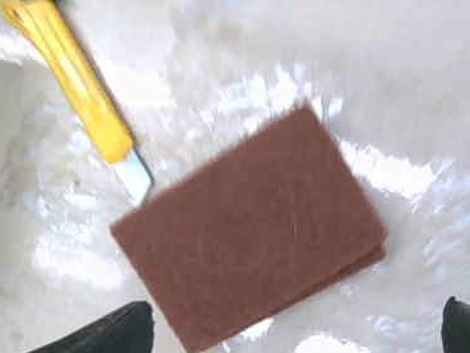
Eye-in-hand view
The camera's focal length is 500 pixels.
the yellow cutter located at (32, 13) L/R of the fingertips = left
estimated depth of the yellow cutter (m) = 0.325
